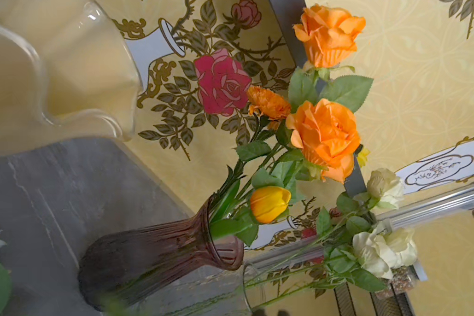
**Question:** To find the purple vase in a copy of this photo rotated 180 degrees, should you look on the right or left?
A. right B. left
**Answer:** A. right

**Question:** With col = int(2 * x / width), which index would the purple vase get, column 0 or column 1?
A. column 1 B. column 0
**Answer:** B. column 0

